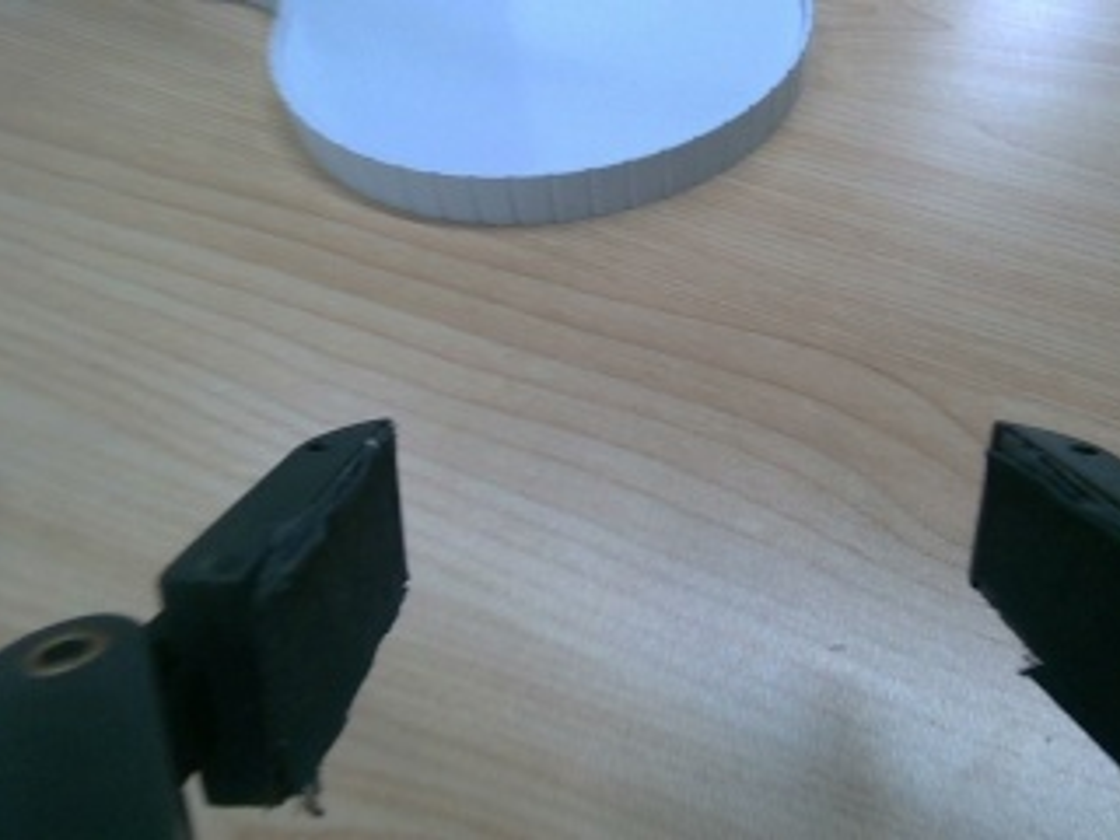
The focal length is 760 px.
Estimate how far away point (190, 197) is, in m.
0.217
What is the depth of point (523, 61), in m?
0.226
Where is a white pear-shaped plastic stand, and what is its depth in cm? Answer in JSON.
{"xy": [495, 113], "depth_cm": 21.1}
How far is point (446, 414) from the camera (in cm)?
17.1
